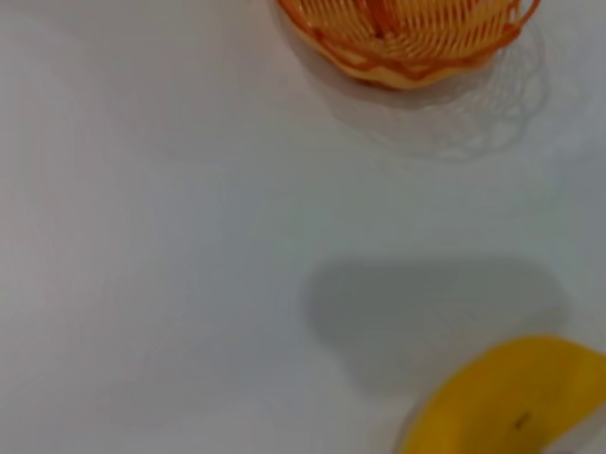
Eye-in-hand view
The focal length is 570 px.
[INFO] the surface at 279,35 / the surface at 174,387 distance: 16.8cm
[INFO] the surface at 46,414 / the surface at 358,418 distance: 11.2cm
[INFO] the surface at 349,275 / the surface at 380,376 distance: 4.2cm
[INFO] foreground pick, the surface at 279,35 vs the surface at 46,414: the surface at 46,414
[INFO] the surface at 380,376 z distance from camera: 22.2cm
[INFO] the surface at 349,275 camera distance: 23.6cm
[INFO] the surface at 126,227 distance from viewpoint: 23.4cm
